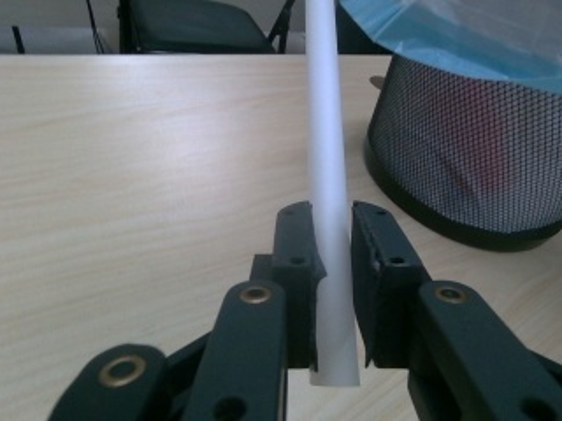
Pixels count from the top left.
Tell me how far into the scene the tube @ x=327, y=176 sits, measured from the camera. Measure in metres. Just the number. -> 0.119
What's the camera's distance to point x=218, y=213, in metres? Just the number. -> 0.261
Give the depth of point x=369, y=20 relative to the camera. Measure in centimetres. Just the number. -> 24.1
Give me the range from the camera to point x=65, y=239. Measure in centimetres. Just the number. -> 22.1
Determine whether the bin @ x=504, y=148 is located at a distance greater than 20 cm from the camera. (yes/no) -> yes
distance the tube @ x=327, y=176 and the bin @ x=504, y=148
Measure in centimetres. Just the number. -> 18.5
